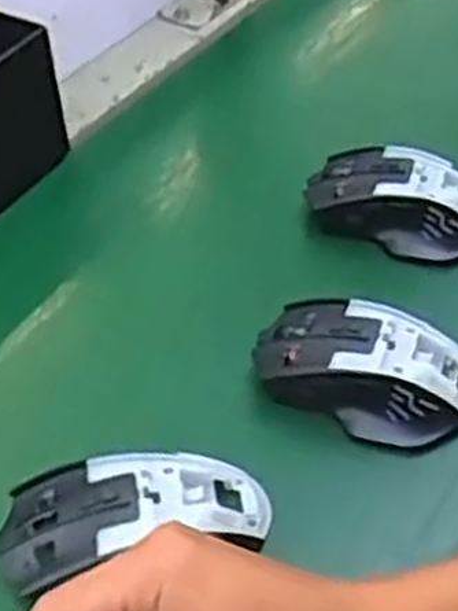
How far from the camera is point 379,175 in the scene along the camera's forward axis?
598 millimetres

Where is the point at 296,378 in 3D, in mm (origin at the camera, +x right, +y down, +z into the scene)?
(34, 36, 507)

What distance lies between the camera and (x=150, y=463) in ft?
1.518

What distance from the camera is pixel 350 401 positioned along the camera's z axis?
1.650 ft

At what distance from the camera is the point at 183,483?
0.461m

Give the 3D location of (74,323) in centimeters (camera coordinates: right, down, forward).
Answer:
(-8.6, 1.1, 59.5)

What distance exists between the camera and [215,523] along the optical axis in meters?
0.450

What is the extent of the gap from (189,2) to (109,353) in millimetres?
329

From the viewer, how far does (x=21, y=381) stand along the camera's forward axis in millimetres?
594

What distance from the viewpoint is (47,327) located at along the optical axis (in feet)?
1.943

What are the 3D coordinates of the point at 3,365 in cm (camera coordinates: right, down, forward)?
(-12.4, 3.4, 58.8)

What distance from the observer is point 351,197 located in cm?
59.0

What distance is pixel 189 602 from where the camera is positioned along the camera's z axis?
353mm
